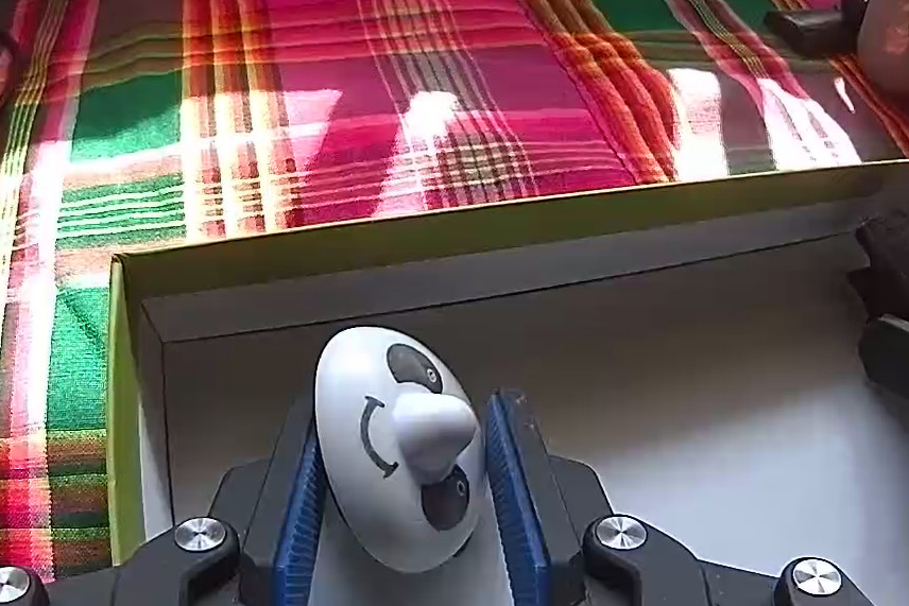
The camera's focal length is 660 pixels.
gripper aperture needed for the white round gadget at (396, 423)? 1.0 inches
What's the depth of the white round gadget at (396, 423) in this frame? 4.1 inches
